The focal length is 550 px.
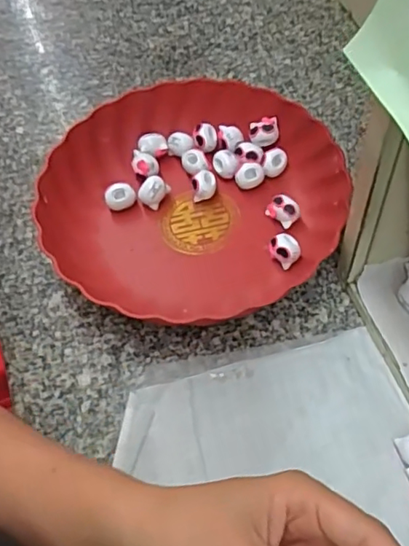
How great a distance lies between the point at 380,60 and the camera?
24.3 cm

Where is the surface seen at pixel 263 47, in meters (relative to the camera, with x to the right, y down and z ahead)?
(0.065, -0.244, 0.613)

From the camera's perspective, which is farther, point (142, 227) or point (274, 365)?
point (142, 227)

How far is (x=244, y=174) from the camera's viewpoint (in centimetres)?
48.1

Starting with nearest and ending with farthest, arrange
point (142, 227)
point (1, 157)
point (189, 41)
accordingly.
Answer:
point (142, 227)
point (1, 157)
point (189, 41)

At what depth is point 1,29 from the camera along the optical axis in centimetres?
68.3

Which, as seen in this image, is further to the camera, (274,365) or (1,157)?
(1,157)

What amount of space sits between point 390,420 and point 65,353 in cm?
24.4

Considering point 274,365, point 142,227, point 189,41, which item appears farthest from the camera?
point 189,41

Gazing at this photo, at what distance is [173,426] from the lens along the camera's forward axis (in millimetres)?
384

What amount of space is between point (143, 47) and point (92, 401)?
0.415 m

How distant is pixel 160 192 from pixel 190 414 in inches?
7.71

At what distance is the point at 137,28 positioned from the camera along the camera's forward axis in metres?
0.655

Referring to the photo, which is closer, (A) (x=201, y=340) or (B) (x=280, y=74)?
(A) (x=201, y=340)

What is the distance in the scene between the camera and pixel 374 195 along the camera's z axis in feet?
1.099

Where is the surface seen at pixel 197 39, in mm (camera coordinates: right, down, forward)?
(-7, -259, 635)

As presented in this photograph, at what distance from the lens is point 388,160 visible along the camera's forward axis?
1.020ft

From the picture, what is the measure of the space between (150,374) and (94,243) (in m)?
0.130

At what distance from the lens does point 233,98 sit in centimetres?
50.8

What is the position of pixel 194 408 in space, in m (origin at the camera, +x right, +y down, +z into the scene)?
(-0.007, 0.097, 0.389)

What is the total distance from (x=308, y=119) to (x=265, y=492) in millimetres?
345

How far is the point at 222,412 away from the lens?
38.6cm

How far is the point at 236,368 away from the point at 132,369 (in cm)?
7.8
